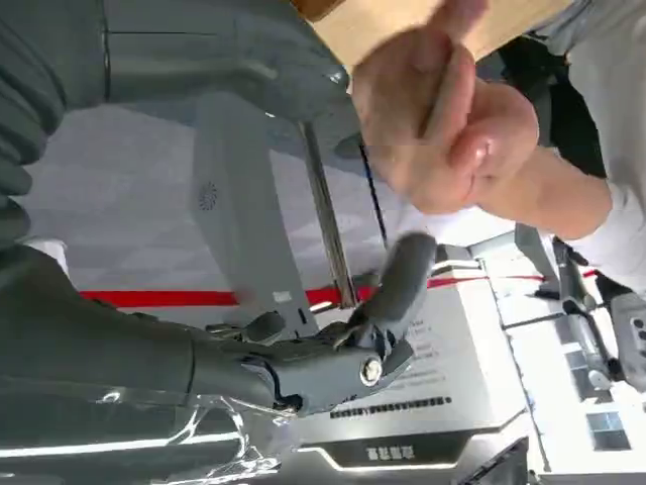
Question: Which of these is closer to the viewer: the surface at (359,153) or the surface at (549,78)?
Answer: the surface at (549,78)

Question: If you stretched a string from the surface at (359,153) straight to the surface at (549,78), how long would it be, in metres?
Answer: approximately 1.61 m

Question: What's the z-distance of the surface at (554,59) from the camera, in metres?
Answer: approximately 0.83 m

Question: what depth is the surface at (38,172) at
Use metres.
Answer: approximately 1.90 m

